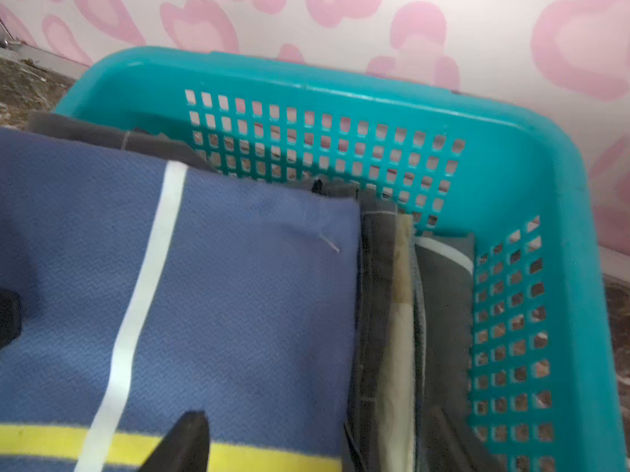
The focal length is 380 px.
Is the basket located at (554, 159) less than 40 cm from where the fingers end?
yes
Right or left: which way to slide the gripper toward the pillowcase located at (245, 316)?
left
What's the z-distance of the pillowcase located at (245, 316) from the camera in centimetres?
roughly 15.1 cm
